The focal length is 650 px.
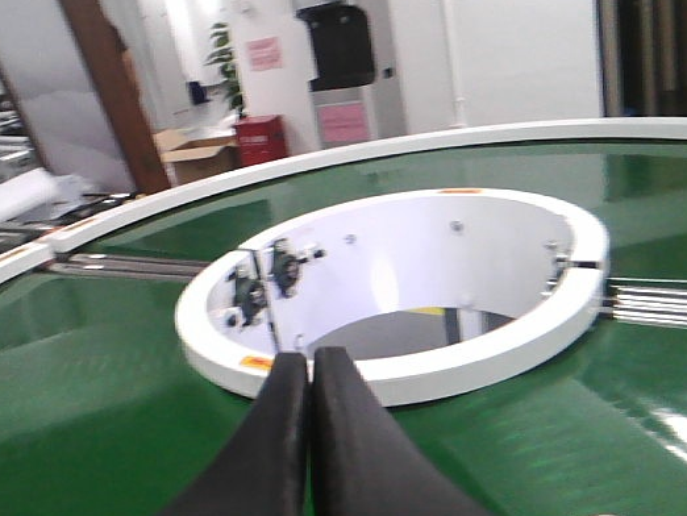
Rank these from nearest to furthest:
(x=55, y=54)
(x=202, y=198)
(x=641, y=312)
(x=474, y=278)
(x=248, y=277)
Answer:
1. (x=641, y=312)
2. (x=248, y=277)
3. (x=474, y=278)
4. (x=202, y=198)
5. (x=55, y=54)

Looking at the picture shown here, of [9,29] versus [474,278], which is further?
[9,29]

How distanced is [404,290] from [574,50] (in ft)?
8.804

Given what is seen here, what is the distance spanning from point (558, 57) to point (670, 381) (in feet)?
10.373

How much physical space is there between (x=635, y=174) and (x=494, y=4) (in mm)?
2587

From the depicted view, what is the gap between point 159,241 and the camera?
4.406ft

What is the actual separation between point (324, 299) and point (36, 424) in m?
0.566

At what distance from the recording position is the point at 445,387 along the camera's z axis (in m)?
0.652

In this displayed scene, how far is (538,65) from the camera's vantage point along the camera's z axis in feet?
11.542

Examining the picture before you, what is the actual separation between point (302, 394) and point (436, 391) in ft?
1.878

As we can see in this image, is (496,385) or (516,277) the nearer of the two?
(496,385)

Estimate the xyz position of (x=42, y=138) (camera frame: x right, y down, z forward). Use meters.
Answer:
(-0.993, -0.393, 2.097)

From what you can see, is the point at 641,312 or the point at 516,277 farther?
the point at 516,277

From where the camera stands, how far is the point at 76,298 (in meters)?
1.097

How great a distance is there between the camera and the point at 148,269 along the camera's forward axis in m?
1.188

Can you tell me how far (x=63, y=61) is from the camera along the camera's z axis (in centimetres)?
184.4

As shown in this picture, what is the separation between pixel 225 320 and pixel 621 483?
582 millimetres

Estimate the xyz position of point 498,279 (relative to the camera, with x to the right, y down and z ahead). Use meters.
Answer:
(0.267, 0.037, 1.147)

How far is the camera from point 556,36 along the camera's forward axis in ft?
11.228

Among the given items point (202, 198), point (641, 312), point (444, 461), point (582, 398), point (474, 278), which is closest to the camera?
point (444, 461)

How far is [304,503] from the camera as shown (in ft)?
0.312

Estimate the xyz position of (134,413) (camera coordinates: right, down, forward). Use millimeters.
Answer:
(-234, 175, 727)

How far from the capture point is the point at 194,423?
27.25 inches
